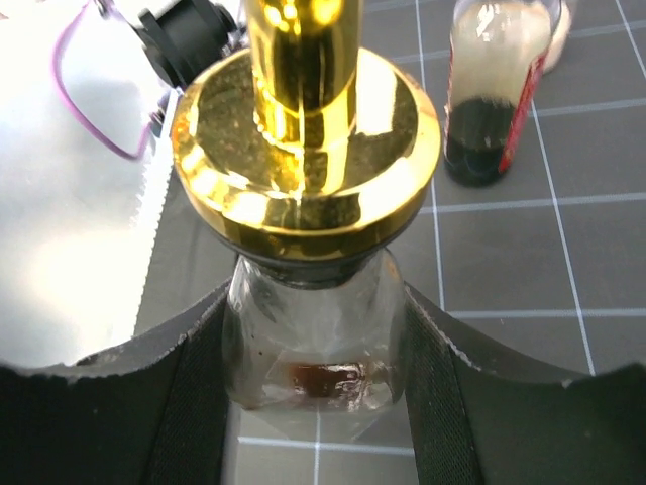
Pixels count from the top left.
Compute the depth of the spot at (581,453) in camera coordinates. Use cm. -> The distance between the lens and the spot at (581,453) is 4.4 cm.
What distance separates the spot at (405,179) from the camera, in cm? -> The spot at (405,179) sits 6.8 cm from the camera.
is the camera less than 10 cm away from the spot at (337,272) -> Yes
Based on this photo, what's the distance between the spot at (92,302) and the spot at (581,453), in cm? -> The distance of the spot at (92,302) from the spot at (581,453) is about 48.3 cm.
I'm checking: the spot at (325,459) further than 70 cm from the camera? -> No
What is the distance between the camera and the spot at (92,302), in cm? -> The spot at (92,302) lies at roughly 43.2 cm from the camera.
